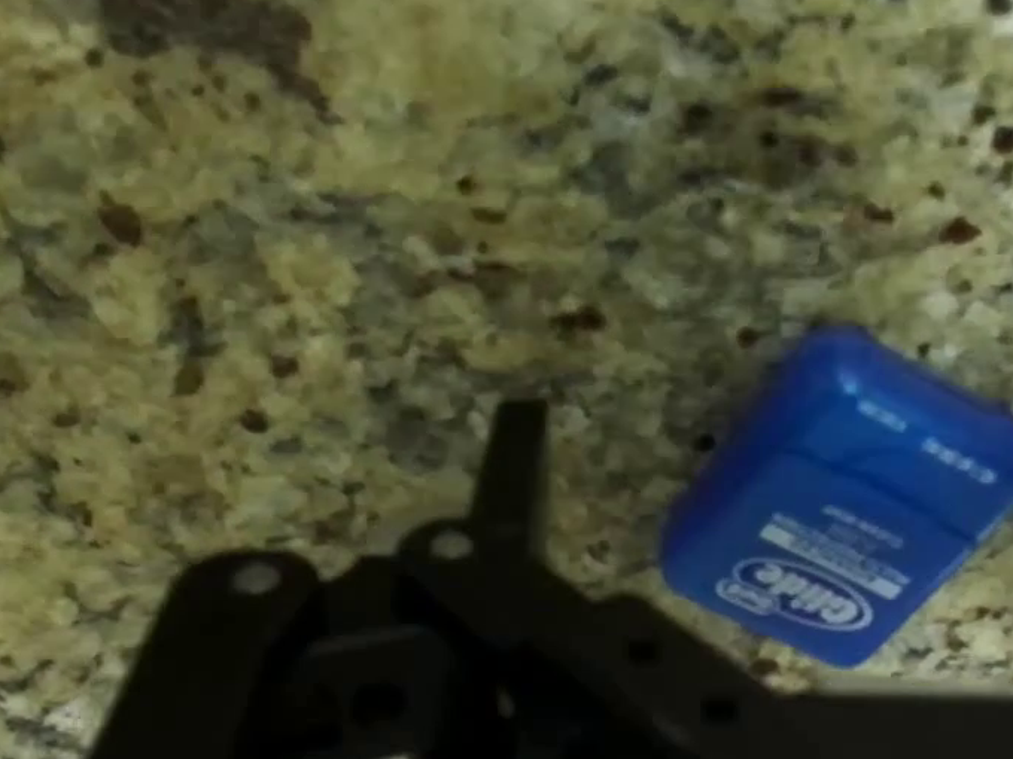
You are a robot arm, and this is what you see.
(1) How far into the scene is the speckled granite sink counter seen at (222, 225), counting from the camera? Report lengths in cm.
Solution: 15.9
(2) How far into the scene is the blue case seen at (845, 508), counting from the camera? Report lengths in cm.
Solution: 16.0
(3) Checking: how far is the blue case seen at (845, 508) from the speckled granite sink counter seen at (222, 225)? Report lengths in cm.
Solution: 10.0
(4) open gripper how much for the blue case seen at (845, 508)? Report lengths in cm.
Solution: 4.0
